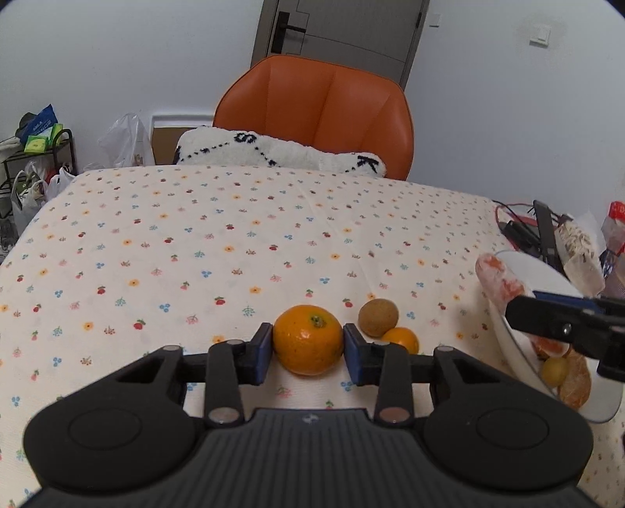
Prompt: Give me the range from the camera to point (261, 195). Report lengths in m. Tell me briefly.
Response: Along the camera's viewing axis, point (261, 195) is 0.31 metres out.

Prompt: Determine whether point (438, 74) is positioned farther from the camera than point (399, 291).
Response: Yes

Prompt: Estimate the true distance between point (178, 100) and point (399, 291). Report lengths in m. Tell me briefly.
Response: The real-world distance between point (178, 100) and point (399, 291) is approximately 1.51 metres.

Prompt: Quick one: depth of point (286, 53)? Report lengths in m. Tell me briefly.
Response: In this image, the depth of point (286, 53) is roughly 1.20 metres.

